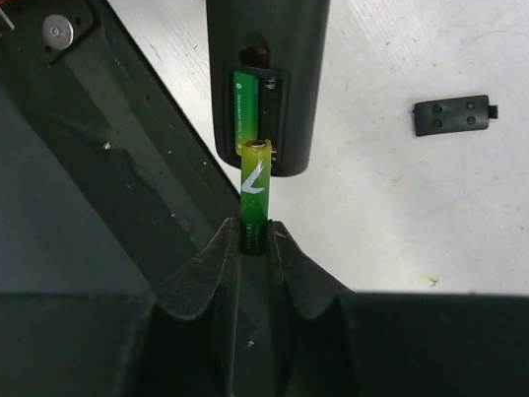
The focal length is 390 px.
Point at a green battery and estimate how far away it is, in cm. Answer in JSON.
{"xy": [256, 151], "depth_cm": 12.9}
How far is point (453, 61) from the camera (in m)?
0.296
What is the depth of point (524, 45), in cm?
28.4
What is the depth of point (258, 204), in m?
0.137
